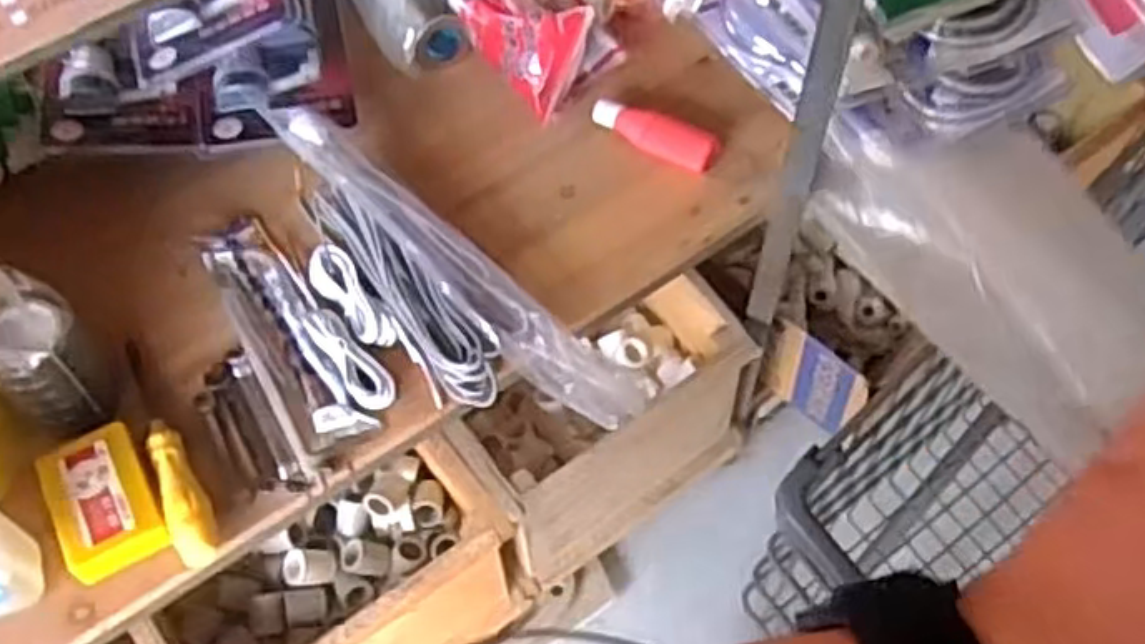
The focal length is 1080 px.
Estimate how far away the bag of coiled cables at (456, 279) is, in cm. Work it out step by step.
Edge pixels: (261, 110), (628, 419)
Actual span ≈ 37.7 cm
Span in pixels = sqrt((628 - 261)^2 + (419 - 110)^2) = 480 px
Depth = focal length * actual span / span in pixels = 1080 * 37.7 / 480 = 84.8 cm
